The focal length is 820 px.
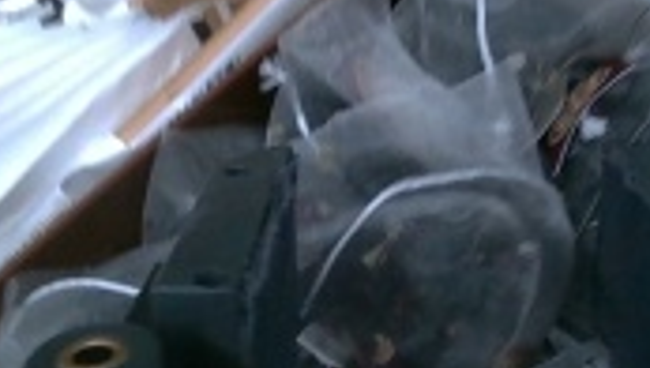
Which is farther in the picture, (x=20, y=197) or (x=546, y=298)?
(x=20, y=197)

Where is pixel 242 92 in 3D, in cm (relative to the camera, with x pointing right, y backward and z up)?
(-1.3, -13.5, 1.5)

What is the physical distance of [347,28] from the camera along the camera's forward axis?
5.01 inches

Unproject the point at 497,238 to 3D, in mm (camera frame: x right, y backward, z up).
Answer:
(25, -115, -8)

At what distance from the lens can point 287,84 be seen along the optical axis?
13.0 cm

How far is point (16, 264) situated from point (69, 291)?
0.02 metres

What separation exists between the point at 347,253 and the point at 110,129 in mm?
49

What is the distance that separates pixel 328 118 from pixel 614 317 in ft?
0.17

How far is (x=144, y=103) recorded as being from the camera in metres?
0.14

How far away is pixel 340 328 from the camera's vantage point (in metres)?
0.11

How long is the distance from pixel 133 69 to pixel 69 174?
0.02 m

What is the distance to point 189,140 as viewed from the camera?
13.3 centimetres

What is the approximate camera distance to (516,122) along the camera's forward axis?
12.2cm

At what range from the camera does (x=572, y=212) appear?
0.398ft

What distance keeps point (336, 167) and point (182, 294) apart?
5.8 cm

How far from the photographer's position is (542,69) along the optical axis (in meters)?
0.12

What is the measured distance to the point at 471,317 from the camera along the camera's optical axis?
112mm

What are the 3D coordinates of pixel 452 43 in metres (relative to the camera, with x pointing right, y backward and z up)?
(0.020, -0.127, 0.022)
